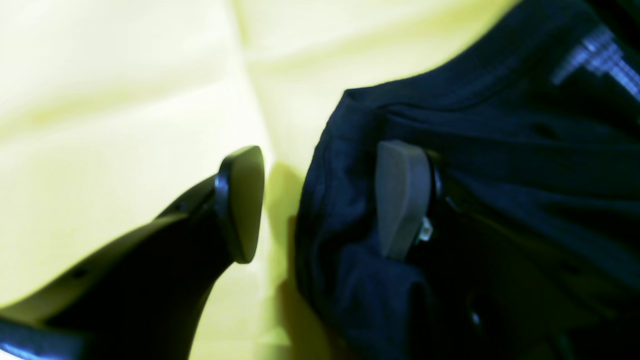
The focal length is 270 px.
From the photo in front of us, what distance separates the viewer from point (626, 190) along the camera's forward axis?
0.10 metres

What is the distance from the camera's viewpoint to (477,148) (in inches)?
4.31

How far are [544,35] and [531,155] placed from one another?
0.05 metres

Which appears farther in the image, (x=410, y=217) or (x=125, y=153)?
(x=125, y=153)

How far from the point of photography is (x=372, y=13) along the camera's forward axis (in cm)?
13.6

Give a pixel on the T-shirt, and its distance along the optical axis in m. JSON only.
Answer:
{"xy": [500, 150], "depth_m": 0.108}

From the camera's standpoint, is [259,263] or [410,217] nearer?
[410,217]

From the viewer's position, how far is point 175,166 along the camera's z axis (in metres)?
0.13

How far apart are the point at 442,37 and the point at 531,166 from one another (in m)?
0.07

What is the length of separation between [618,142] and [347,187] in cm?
10.6

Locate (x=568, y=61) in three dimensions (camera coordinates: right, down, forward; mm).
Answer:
(99, -50, 109)

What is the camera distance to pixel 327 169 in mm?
114

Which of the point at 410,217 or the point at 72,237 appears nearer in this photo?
the point at 410,217

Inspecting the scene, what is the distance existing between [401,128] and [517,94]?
0.05m

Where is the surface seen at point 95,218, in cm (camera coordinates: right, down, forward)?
(-11.0, 1.7, 12.9)

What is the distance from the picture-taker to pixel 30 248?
0.425ft

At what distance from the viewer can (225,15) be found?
14.6cm

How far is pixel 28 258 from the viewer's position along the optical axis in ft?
0.42

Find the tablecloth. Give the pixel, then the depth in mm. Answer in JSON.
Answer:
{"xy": [125, 75], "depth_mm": 145}
